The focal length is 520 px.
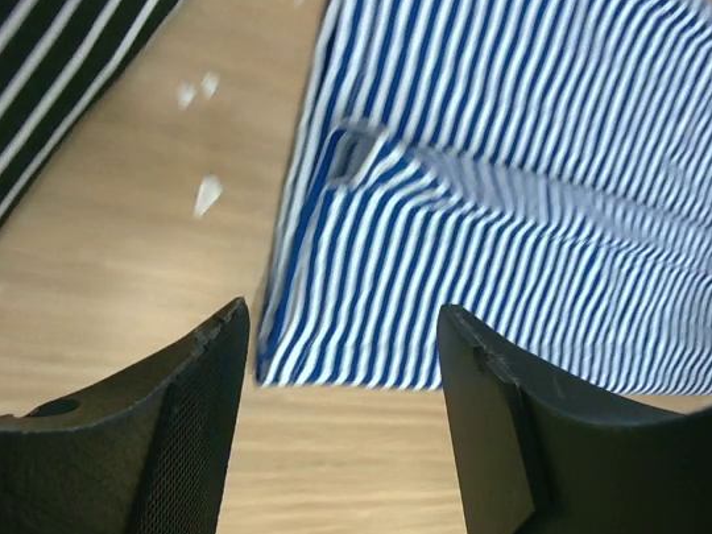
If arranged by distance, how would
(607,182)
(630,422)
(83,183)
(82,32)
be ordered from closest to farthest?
1. (630,422)
2. (82,32)
3. (83,183)
4. (607,182)

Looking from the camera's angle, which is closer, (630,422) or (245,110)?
(630,422)

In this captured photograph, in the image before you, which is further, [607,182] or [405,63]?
[607,182]

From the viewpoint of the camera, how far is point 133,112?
0.644 ft

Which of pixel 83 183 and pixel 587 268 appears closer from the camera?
pixel 83 183

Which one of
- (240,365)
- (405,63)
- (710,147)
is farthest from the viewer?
(710,147)

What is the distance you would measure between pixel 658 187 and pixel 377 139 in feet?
0.69

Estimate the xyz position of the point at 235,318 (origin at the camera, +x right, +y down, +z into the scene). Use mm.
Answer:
(-31, 13, 132)

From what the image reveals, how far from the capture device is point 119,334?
0.724 ft

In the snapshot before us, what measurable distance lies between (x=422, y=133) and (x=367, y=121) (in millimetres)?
30

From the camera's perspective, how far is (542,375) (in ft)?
0.30

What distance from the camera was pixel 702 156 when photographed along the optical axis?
33.2 cm

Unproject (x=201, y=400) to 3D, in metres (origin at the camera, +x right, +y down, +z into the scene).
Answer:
(-0.030, 0.026, 0.101)

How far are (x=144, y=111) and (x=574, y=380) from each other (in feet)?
0.59

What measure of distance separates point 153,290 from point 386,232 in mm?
111

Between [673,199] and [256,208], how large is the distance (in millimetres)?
278

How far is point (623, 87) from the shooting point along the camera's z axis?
0.29 metres

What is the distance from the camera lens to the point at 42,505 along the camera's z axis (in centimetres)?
5.5

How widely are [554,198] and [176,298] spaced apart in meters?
0.21

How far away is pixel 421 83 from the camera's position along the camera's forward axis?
0.24 metres

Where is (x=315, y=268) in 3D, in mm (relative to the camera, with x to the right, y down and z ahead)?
(-19, 0, 247)

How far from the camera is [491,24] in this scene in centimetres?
24.3

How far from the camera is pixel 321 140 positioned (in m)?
0.23
